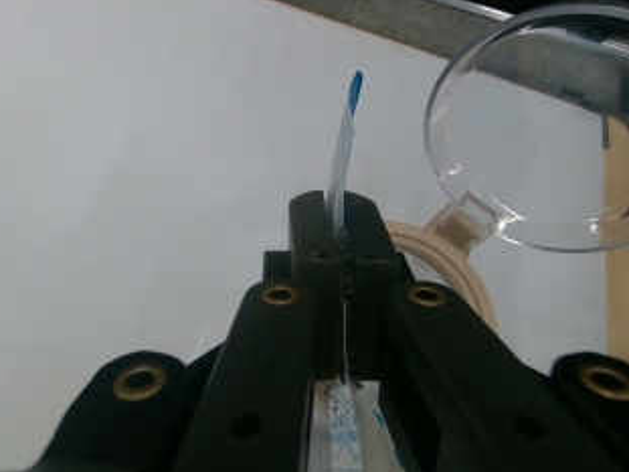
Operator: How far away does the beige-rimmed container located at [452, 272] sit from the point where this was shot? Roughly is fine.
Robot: About 17 cm.
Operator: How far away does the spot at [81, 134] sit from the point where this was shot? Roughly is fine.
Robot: About 27 cm.
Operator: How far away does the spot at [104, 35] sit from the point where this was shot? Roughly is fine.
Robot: About 31 cm.
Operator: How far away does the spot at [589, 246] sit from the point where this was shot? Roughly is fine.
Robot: About 15 cm.
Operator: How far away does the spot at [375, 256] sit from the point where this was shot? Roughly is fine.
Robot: About 9 cm.
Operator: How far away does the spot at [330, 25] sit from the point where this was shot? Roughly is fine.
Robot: About 35 cm.
